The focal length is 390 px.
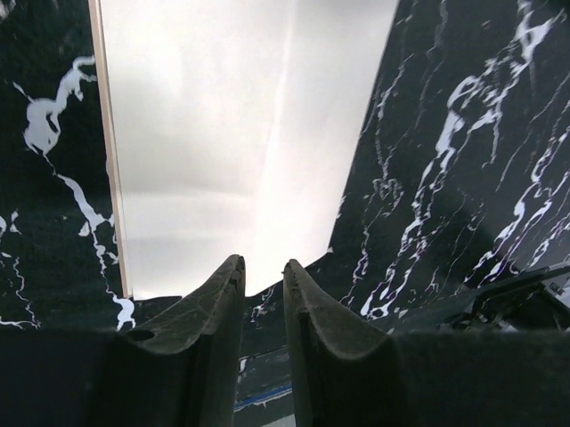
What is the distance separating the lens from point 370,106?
20.2 centimetres

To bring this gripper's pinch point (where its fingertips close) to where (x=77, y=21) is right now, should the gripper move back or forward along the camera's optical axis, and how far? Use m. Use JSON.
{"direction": "back", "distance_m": 0.027}

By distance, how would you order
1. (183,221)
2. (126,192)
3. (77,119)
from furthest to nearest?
(183,221) > (126,192) > (77,119)

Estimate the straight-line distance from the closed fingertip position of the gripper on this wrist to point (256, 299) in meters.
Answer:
0.11

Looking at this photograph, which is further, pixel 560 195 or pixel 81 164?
pixel 560 195

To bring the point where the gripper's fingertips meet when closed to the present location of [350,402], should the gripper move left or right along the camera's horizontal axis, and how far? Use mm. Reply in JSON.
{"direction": "right", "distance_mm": 18}

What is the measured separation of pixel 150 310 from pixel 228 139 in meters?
0.11

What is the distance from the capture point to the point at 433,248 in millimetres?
325

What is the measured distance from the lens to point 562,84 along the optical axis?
0.895ft

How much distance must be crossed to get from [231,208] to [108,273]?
2.70 inches

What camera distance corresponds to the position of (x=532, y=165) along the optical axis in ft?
1.05

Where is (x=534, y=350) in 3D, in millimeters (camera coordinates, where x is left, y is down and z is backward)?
(-21, 12, -33)

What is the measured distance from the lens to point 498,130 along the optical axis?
26.9cm

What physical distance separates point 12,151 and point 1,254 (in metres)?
0.05

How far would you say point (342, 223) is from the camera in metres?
0.25

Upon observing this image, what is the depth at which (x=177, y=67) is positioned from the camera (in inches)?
5.70

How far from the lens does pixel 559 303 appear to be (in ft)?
1.54

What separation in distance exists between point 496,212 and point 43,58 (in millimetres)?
345

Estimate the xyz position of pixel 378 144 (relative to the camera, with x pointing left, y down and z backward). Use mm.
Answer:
(-53, -39, -221)

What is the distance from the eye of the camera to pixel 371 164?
228 mm

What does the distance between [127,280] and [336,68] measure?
0.15 meters

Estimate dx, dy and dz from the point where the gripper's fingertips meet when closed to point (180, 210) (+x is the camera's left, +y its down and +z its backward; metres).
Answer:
(0.041, -0.021, -0.034)

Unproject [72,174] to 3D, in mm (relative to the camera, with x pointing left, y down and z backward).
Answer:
(85, -15, -149)

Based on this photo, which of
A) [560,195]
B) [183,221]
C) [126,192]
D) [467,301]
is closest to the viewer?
[126,192]

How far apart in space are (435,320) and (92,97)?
1.331 feet

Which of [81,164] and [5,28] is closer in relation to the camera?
[5,28]
